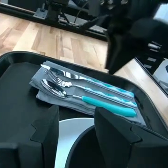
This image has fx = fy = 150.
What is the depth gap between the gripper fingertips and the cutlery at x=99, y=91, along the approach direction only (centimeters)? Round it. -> About 23 cm.
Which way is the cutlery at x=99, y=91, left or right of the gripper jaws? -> Right.
